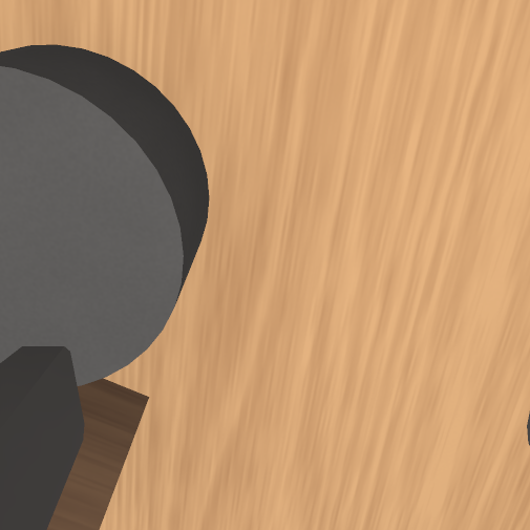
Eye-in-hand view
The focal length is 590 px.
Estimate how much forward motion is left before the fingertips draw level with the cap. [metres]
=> 0.010 m
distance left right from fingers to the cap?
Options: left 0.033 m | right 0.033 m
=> left 0.033 m
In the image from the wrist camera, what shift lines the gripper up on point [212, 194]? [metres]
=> Left 0.019 m; up 0.019 m
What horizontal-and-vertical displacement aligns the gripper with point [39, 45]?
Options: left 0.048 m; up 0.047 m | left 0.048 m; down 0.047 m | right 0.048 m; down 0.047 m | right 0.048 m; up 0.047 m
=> left 0.048 m; up 0.047 m
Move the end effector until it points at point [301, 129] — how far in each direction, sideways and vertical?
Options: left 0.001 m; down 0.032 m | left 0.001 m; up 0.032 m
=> left 0.001 m; up 0.032 m
